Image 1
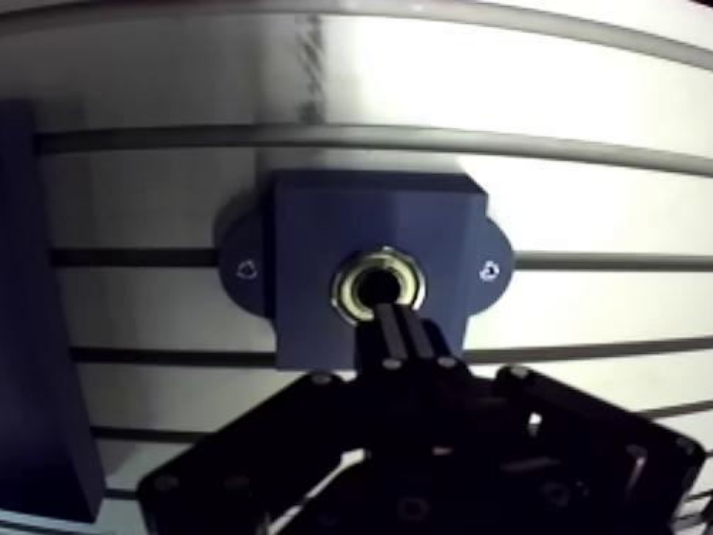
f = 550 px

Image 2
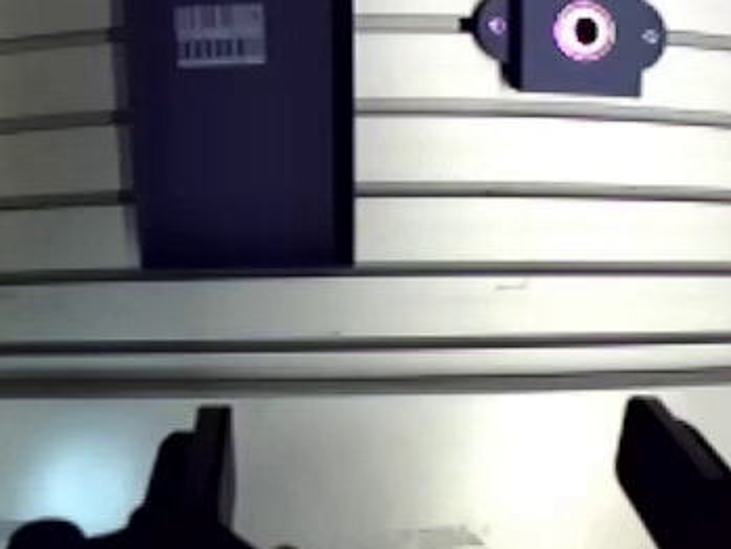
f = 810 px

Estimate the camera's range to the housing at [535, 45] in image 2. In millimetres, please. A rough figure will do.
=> 435 mm.
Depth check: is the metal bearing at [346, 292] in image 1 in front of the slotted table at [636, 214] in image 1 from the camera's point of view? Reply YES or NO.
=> YES.
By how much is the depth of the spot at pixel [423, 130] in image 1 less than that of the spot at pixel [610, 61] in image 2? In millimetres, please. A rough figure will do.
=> 236 mm.
